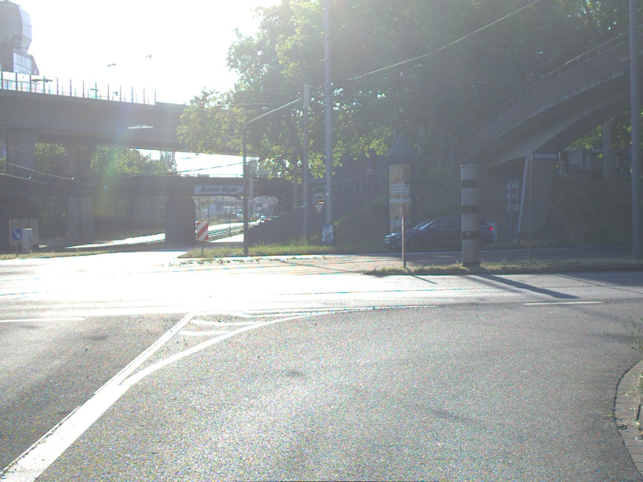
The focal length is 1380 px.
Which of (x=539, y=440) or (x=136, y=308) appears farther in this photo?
(x=136, y=308)

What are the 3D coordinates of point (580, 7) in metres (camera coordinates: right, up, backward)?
(13.78, 12.34, -73.20)

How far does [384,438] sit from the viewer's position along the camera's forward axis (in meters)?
9.30

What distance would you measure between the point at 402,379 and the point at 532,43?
62.6 meters

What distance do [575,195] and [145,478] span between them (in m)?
70.1

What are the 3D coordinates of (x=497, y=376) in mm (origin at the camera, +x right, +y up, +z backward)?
(1666, -1274, -12996)

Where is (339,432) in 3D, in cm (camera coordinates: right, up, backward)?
(12, -134, -964)

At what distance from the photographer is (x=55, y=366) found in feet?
45.3

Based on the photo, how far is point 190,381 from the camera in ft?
40.7

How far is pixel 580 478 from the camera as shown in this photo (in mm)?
8122

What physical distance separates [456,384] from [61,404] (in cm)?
349

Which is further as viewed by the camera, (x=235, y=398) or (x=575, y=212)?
(x=575, y=212)

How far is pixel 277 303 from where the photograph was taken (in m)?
22.7

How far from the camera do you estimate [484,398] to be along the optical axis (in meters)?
11.4

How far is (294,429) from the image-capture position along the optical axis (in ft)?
31.7

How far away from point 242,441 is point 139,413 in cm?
154

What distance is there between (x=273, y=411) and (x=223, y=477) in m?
2.66

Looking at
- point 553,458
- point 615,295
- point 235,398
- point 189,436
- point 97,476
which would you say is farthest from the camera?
point 615,295

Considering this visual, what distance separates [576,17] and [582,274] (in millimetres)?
47658

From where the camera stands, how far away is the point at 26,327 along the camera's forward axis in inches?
726

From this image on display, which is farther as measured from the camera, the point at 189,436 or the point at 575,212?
the point at 575,212

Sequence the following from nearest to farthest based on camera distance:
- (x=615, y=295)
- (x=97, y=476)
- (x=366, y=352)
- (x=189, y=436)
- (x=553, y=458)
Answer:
(x=97, y=476) < (x=553, y=458) < (x=189, y=436) < (x=366, y=352) < (x=615, y=295)

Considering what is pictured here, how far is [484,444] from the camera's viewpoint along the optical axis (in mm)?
9180
